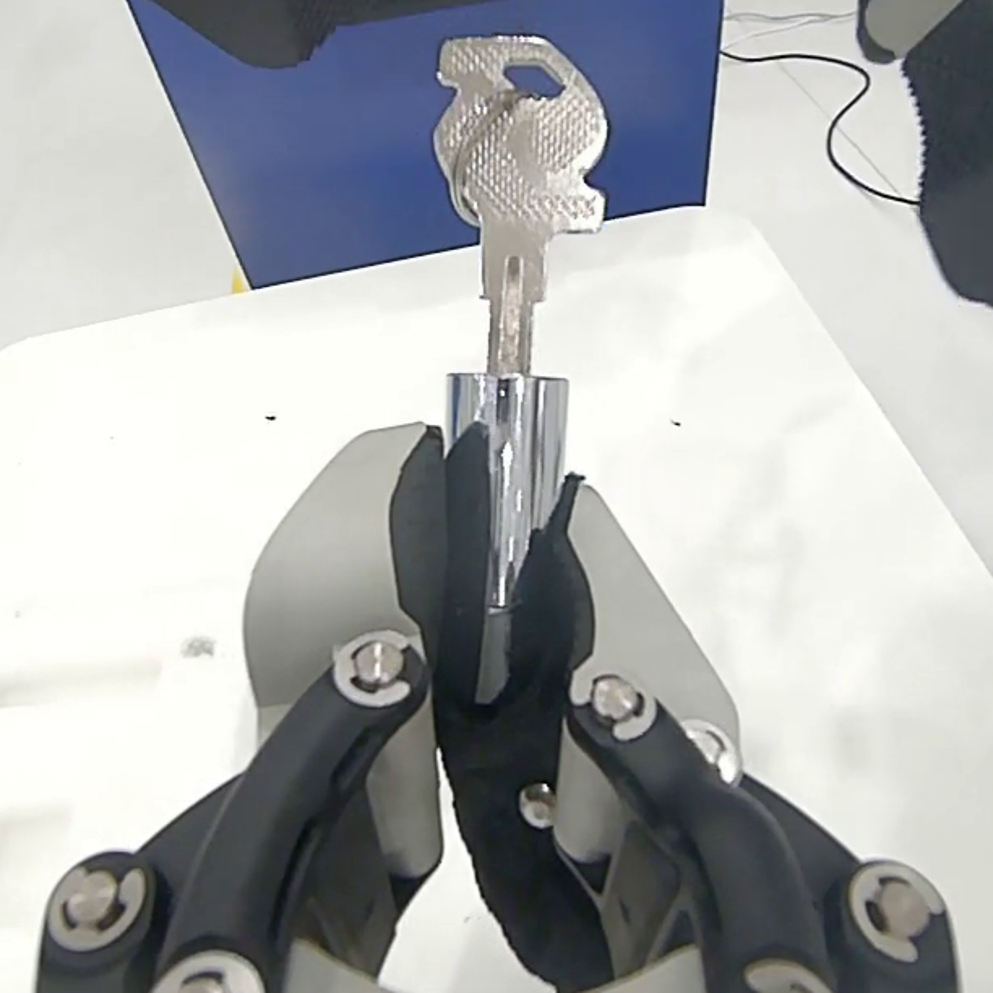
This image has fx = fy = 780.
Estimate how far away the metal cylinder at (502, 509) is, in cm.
11.4
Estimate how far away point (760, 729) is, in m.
0.344
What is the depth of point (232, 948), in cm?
6.3
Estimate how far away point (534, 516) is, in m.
0.114
